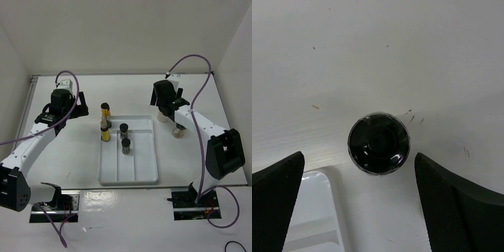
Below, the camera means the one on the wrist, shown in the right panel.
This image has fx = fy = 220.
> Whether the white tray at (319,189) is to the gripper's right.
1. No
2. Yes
1.
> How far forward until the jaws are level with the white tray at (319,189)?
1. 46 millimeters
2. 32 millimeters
1.
